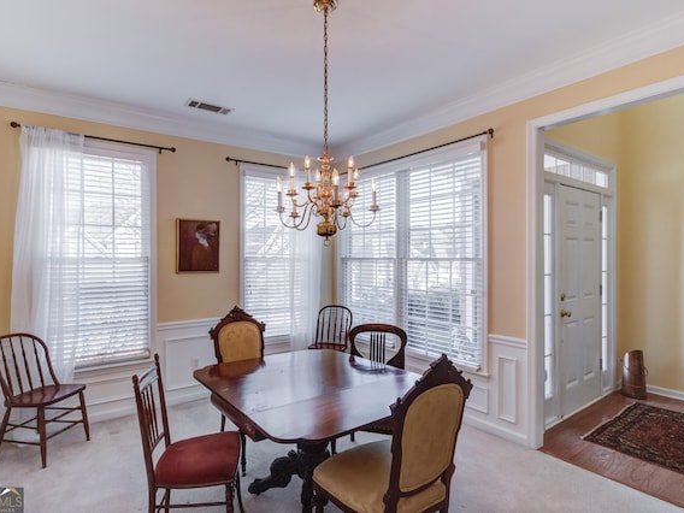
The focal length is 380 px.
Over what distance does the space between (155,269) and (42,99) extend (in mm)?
1737

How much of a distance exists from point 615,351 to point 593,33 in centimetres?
354

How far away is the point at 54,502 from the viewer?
2.27 metres

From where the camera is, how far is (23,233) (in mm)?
3079

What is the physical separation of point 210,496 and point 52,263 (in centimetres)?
234

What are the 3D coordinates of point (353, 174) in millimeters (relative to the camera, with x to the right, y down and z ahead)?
(69, -511, 2352)

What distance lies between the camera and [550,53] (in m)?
2.70

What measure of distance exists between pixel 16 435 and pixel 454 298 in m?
3.90

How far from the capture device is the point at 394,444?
1.52 m

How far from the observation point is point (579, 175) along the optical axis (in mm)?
3933

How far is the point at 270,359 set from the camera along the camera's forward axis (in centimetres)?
292

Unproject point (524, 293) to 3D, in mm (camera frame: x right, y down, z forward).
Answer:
(1470, 296, 3102)

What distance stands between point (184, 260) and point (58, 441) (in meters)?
1.84

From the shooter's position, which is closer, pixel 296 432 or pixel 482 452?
pixel 296 432

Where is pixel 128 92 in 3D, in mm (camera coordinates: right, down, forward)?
(-1845, -1418, 3226)

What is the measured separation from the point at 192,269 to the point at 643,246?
504cm

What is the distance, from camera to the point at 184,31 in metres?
2.38

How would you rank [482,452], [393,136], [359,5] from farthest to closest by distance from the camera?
1. [393,136]
2. [482,452]
3. [359,5]

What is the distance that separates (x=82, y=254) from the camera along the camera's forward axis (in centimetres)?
338

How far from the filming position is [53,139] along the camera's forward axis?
10.5ft

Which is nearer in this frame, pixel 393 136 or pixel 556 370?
pixel 556 370

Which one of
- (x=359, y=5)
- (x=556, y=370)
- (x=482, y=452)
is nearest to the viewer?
(x=359, y=5)

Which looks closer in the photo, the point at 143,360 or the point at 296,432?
the point at 296,432
